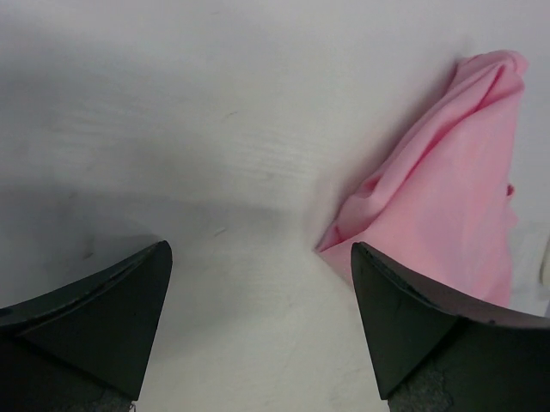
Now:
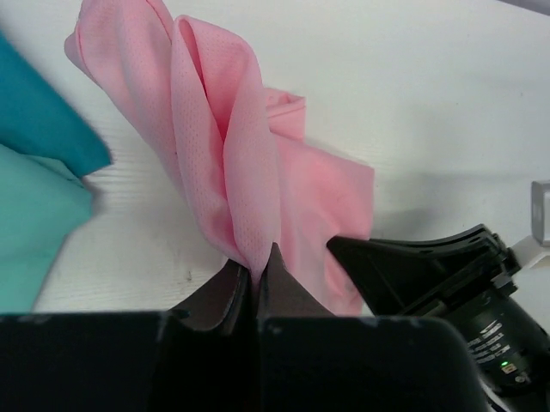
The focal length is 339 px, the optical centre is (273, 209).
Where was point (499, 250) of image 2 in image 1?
moved
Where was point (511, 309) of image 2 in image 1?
moved
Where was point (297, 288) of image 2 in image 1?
on the gripper
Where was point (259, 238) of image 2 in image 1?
moved
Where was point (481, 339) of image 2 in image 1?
out of view
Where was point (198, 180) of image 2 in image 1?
moved
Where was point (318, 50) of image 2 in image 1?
out of view
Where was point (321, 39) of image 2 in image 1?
out of view
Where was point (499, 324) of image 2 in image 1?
out of view
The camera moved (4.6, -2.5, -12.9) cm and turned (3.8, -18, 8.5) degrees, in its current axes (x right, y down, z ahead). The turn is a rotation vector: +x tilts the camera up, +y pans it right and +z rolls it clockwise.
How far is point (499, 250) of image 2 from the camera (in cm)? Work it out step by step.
Match in image 1: it moved, so can't triangulate
Estimated depth ≈ 22.2 cm
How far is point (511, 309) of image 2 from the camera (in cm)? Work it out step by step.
Match in image 1: it moved, so can't triangulate
Estimated depth ≈ 21.0 cm
